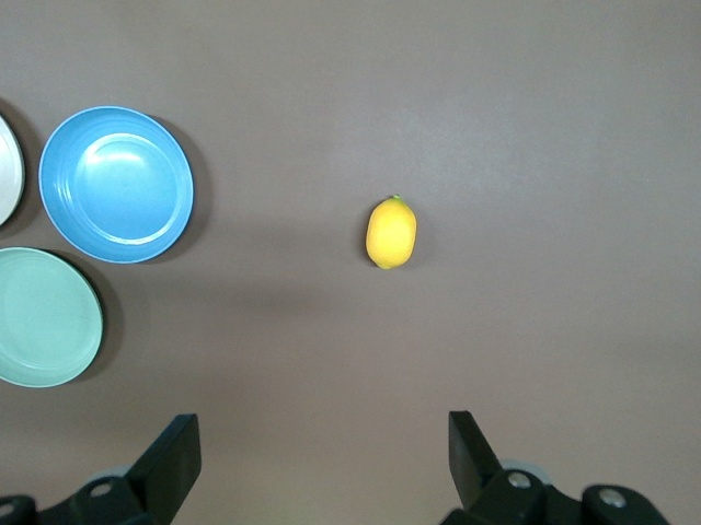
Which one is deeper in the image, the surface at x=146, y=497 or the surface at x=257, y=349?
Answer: It's the surface at x=257, y=349.
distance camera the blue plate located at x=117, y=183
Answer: The blue plate located at x=117, y=183 sits about 55.4 cm away.
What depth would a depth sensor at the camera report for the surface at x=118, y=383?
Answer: It's roughly 61.4 cm from the lens.
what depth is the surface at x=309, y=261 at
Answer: Somewhere near 57.7 cm.
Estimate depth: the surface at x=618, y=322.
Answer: 57.9 cm from the camera.
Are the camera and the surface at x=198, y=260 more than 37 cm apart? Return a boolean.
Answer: True
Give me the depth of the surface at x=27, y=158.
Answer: It's roughly 56.0 cm from the lens.
